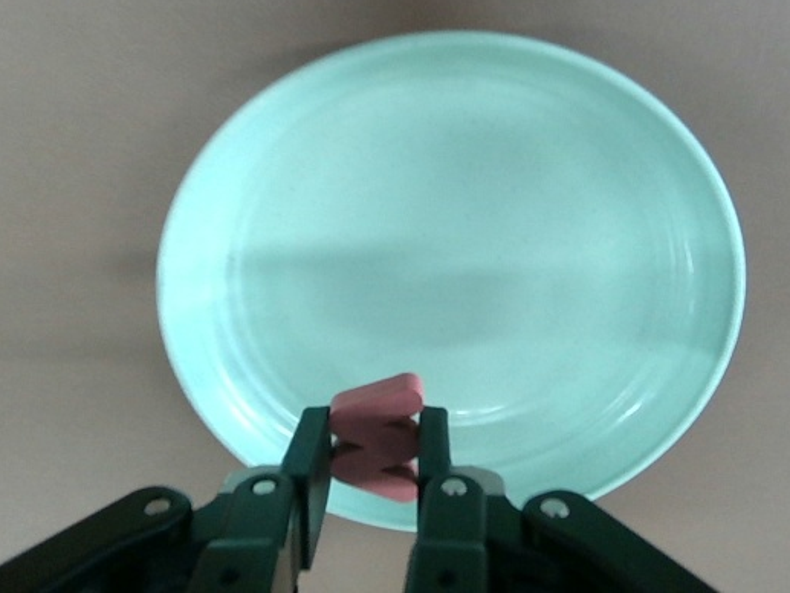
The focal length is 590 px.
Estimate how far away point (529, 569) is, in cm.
10.5
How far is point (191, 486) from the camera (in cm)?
27.1
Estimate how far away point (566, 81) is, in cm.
17.7
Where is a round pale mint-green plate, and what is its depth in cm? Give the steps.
Position in the image: (471, 211)
Endpoints: (169, 219), (743, 301)
Apparent span = √((743 − 169)² + (301 − 219)²) = 580 px
True span ≈ 19.0 cm
Distance = focal length × true span / apparent span = 590 × 19.0 / 580 = 19.3 cm
